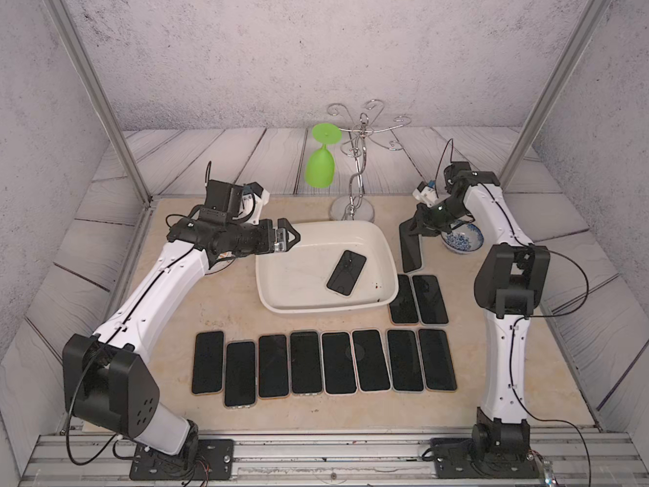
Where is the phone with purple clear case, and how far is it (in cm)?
(208, 346), 90.1 cm
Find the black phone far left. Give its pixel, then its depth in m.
(240, 362), 0.878 m
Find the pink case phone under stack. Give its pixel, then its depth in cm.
(350, 262), 105.6 cm
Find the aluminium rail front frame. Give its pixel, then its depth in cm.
(579, 467), 74.8 cm
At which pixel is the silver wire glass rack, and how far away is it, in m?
(367, 125), 0.941 m
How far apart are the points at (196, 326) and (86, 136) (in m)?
0.57
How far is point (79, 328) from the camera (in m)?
0.91
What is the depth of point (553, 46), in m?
0.90
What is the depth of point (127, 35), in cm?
88.1
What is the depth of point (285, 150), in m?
1.14
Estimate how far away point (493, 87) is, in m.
0.99
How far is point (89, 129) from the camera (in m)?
0.97
